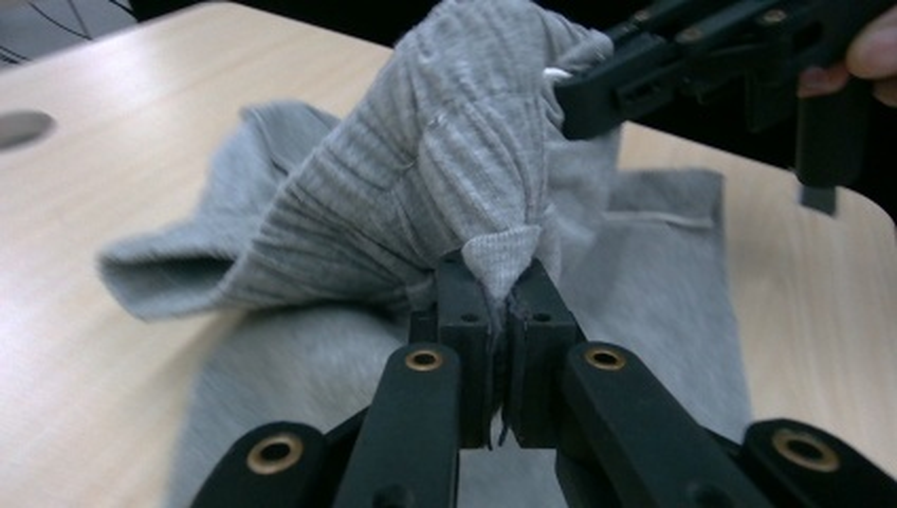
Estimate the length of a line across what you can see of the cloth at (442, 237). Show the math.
Real span ≈ 30.7 cm
Opposite edges: (103, 278), (721, 205)
Apparent span = √((721 − 103)² + (278 − 205)²) = 622 px
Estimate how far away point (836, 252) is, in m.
0.257
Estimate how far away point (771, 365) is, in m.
0.206
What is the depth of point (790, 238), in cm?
26.4
